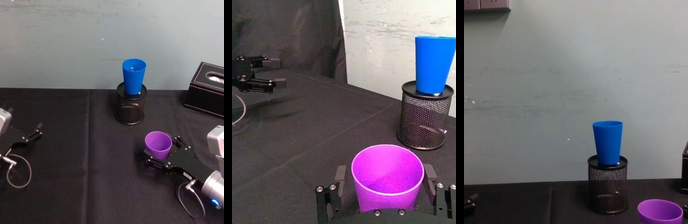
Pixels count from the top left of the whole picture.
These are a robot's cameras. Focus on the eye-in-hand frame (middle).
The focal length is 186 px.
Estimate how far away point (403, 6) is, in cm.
71.0
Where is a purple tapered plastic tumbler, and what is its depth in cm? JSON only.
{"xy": [388, 186], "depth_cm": 20.7}
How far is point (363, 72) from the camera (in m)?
0.986
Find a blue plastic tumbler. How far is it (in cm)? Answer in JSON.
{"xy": [435, 64], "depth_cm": 26.3}
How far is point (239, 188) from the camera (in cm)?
24.0
